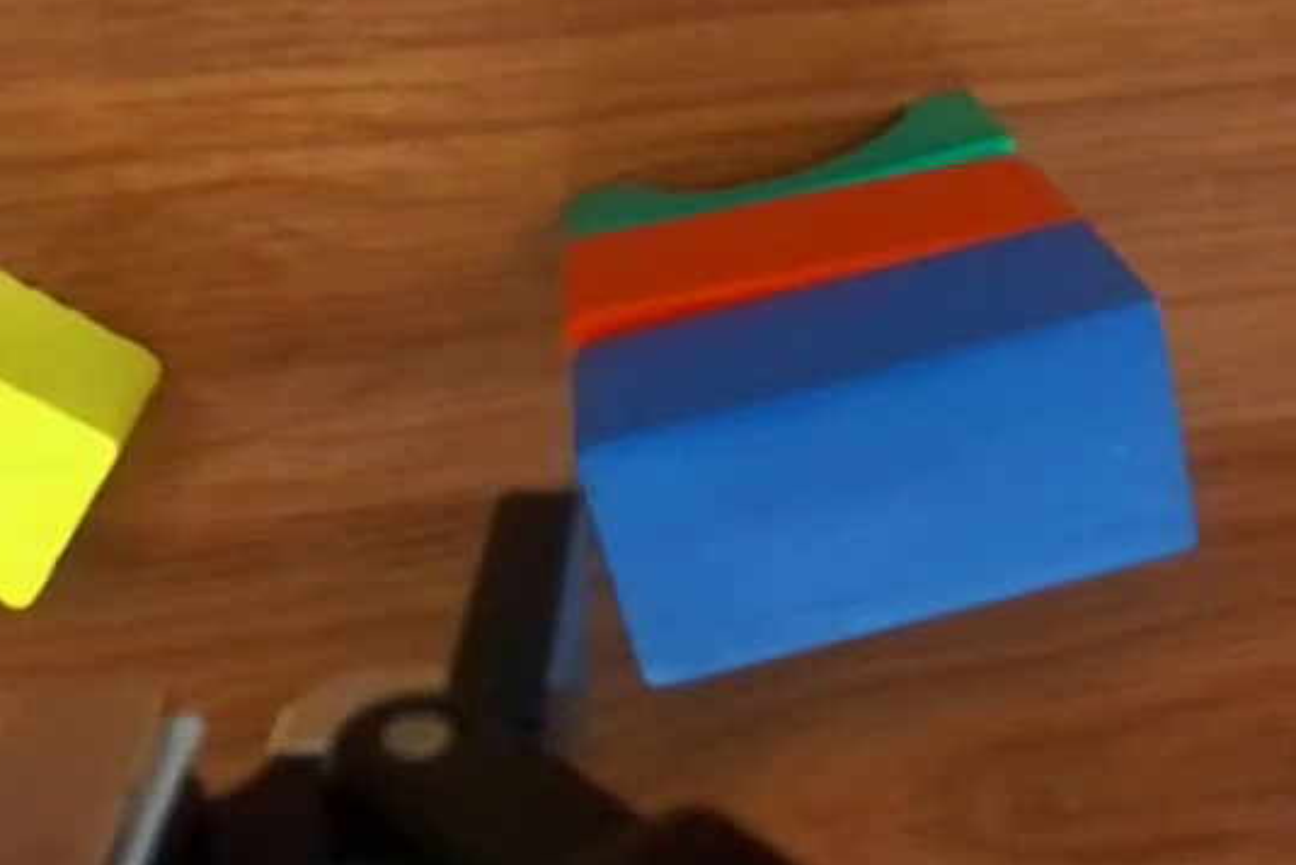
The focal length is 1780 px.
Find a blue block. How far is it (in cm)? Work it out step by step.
Pixel: (885, 442)
Edges: (840, 283), (925, 616)
Size in the image = √((925 - 840)² + (616 - 283)²) = 344 px
Real size ≈ 3.9 cm
Depth = focal length · real size / size in the image = 1780 · 3.9 / 344 = 20.2 cm
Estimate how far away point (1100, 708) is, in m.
0.308
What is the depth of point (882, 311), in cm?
20.0
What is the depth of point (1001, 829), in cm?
31.6
